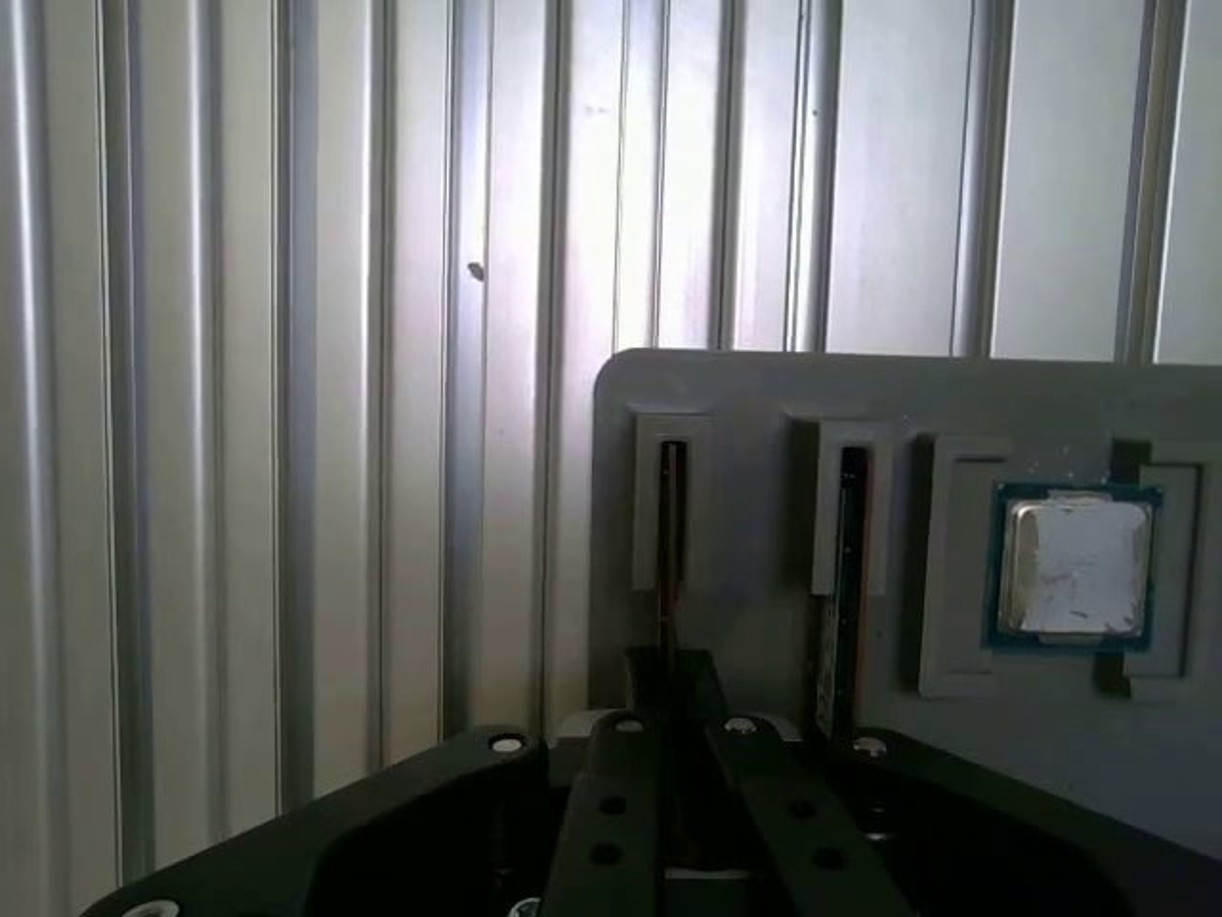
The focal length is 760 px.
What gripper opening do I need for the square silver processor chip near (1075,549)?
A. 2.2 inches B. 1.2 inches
B
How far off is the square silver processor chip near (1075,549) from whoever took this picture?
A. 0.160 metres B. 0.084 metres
A
